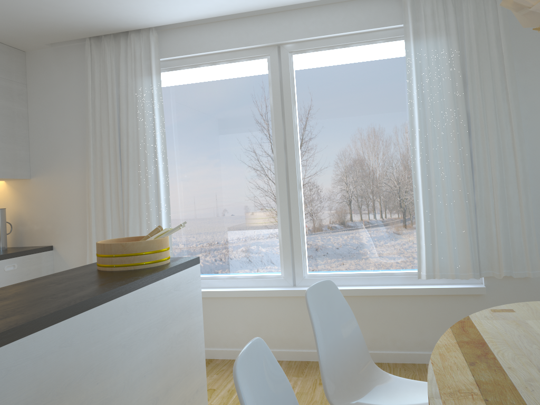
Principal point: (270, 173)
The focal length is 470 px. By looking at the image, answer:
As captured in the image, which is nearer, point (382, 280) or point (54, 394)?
point (54, 394)

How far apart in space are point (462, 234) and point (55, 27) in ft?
11.3

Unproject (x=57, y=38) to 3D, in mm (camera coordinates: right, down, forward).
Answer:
(-1789, -1136, 3934)

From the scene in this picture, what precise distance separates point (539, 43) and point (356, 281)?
212 centimetres

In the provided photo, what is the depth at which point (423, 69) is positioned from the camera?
11.0 ft

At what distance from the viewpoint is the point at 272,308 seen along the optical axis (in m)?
3.62

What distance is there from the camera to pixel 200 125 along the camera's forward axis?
390 cm

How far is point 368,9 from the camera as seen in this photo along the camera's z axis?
3504 mm

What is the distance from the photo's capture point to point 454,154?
3.24 m

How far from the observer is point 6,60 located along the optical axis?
400 cm

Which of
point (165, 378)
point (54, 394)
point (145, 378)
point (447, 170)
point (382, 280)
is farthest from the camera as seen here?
point (382, 280)

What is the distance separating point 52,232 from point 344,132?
105 inches

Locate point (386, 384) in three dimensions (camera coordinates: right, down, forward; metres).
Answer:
(0.48, 0.88, 1.94)

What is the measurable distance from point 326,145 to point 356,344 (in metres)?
1.89

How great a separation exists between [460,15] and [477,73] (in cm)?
45

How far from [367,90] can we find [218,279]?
1916 mm

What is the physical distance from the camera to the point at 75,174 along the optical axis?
4.06 m

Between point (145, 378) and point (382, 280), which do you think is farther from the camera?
point (382, 280)

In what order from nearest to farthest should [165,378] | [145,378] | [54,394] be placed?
[54,394] → [145,378] → [165,378]

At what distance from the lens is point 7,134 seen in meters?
3.95

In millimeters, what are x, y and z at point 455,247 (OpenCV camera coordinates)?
(1274, 509, 3207)

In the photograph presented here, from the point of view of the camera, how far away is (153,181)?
3.83 m

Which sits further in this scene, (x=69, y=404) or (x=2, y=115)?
(x=2, y=115)
